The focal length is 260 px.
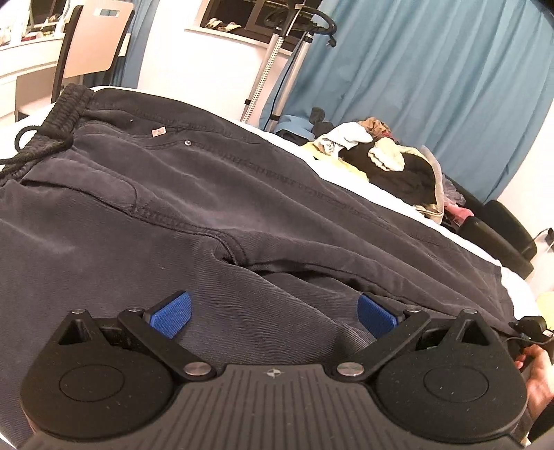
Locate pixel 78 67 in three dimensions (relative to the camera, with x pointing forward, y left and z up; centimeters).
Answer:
(64.6, 76.5, 64.8)

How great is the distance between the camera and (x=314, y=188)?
1.146 ft

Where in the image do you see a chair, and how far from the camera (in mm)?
(94, 45), 637 mm

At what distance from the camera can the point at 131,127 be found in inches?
12.22

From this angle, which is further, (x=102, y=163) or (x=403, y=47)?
(x=403, y=47)

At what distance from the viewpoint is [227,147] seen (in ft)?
1.139

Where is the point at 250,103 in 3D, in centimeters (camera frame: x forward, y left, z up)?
(118.6, 11.3, 64.2)

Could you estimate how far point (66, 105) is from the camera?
0.219 m

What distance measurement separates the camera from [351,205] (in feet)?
1.155

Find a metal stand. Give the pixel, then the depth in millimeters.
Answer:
(267, 67), 1018 millimeters

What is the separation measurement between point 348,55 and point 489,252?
1.207 metres

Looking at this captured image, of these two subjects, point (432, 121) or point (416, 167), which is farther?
point (432, 121)

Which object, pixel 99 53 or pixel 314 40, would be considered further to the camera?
pixel 314 40

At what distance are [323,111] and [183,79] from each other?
87.7cm

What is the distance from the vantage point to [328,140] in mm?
1074

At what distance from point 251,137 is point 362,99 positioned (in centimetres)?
119.1

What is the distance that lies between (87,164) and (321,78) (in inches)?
52.40

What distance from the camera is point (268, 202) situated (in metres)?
0.305

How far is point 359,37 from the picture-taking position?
3.401 ft
